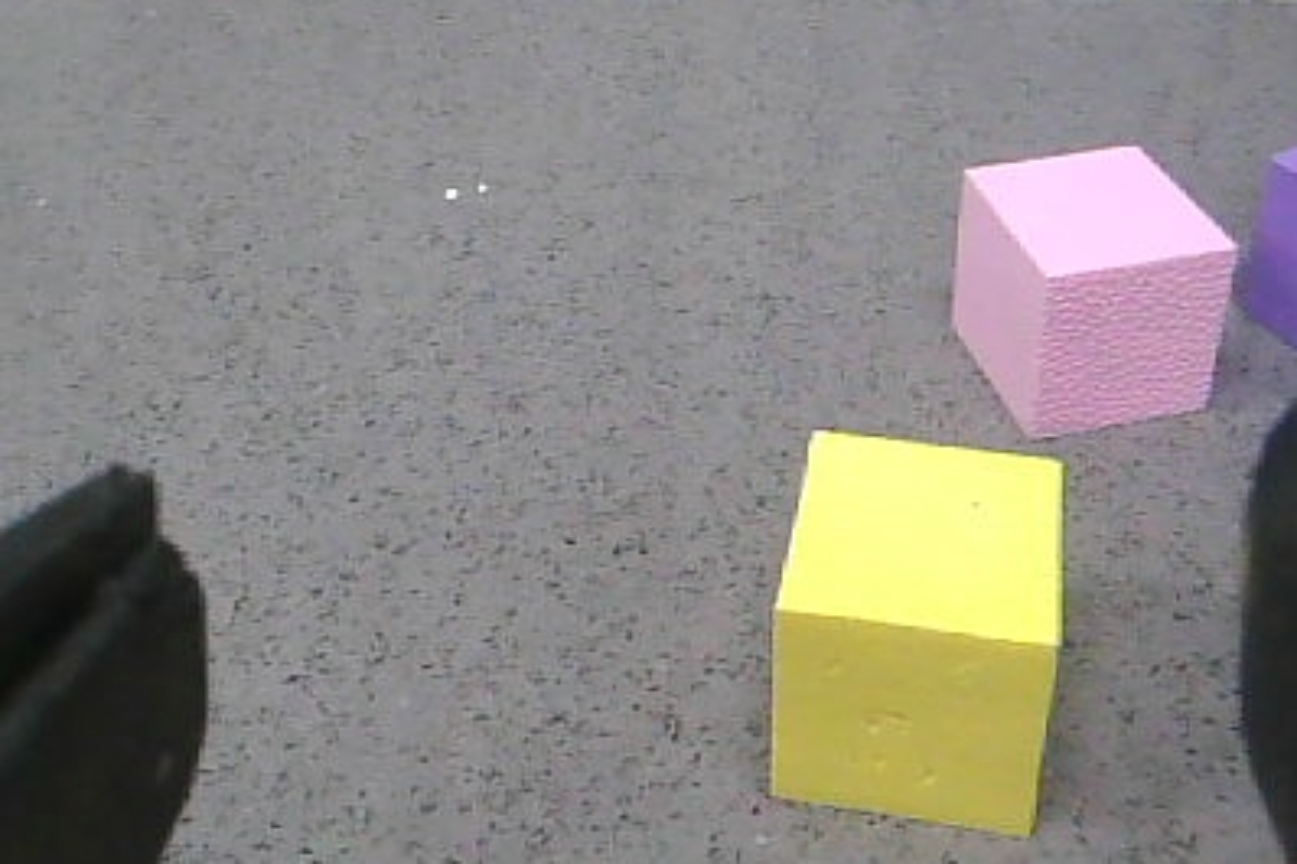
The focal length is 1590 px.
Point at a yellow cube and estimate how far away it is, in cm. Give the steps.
Pixel: (920, 598)
Opposite edges: (891, 813), (942, 448)
Size in pixels = sqrt((942 - 891)**2 + (813 - 448)**2) = 369 px
Actual size ~ 8.3 cm
Distance = focal length * actual size / size in pixels = 1590 * 8.3 / 369 = 35.8 cm
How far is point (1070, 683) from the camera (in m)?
0.40
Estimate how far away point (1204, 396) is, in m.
0.49
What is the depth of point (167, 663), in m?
0.09
